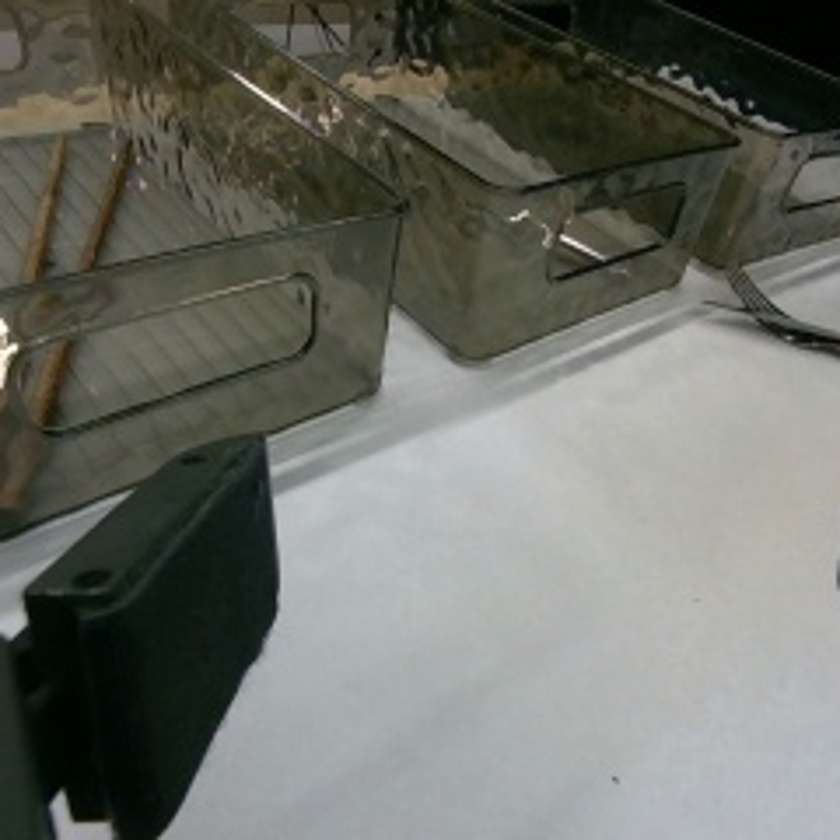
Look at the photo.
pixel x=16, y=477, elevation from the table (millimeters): 22
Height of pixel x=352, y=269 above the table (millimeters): 59
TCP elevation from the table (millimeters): 106
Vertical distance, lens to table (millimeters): 182
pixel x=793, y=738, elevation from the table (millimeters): 0
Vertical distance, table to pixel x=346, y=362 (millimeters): 23
